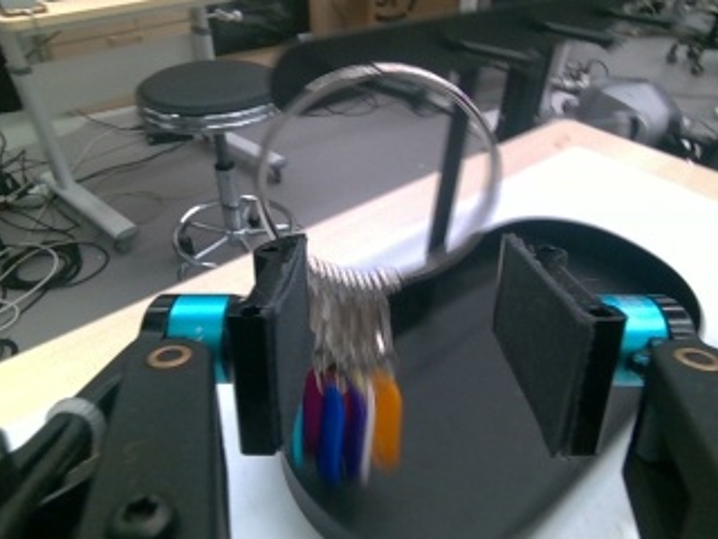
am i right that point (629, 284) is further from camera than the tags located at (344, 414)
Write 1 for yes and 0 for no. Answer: 1
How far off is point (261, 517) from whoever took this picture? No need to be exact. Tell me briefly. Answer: 9 inches, roughly.
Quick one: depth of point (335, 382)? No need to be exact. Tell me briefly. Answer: 8 inches, roughly.
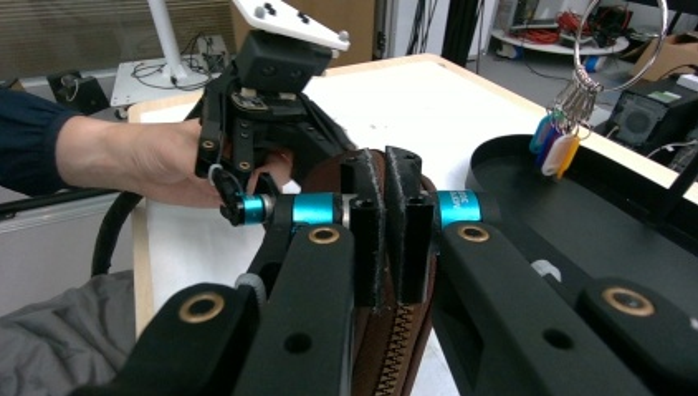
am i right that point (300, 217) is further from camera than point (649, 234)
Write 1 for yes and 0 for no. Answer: 0
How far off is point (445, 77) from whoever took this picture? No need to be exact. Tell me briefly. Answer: 25 inches, roughly.
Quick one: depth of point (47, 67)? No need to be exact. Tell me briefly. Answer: 67 inches, roughly.
